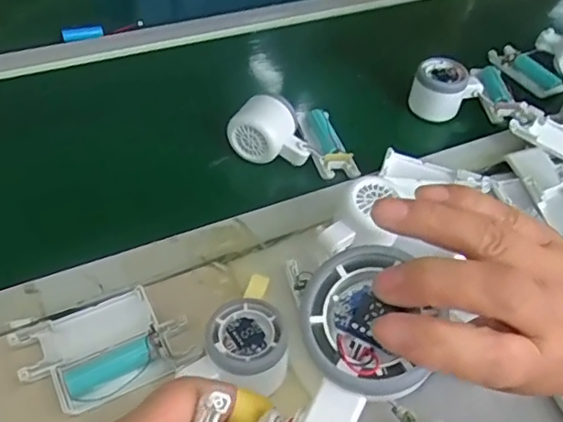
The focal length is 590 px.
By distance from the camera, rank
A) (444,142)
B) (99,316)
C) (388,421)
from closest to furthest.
(388,421), (99,316), (444,142)

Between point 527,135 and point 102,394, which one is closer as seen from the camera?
point 102,394

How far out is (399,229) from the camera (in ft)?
0.794

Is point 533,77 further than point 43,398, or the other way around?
point 533,77

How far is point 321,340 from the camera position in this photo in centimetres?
23.2

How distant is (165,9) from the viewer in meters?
0.900

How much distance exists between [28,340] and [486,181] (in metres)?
0.432

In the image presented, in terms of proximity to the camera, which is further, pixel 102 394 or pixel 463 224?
pixel 102 394

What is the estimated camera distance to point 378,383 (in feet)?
0.727

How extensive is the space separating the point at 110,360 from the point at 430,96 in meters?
0.442

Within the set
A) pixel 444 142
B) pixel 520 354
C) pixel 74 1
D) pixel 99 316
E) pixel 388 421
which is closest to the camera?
pixel 520 354

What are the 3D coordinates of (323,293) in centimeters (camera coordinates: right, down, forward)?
(1.7, 3.3, 23.9)

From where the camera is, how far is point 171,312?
48.1cm

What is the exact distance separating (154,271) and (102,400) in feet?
0.394

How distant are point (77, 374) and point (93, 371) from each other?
12mm

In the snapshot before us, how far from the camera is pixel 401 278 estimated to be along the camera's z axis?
22.2 centimetres

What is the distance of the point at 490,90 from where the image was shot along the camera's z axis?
2.329 ft

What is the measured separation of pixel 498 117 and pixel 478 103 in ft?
0.107

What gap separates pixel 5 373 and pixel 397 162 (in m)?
0.392

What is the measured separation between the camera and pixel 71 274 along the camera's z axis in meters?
0.498

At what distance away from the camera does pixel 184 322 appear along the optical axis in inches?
18.35

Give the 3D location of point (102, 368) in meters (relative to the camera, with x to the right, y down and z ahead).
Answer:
(-0.131, 0.116, 0.433)

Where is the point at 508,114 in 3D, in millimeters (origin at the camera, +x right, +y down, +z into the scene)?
(262, -111, 681)
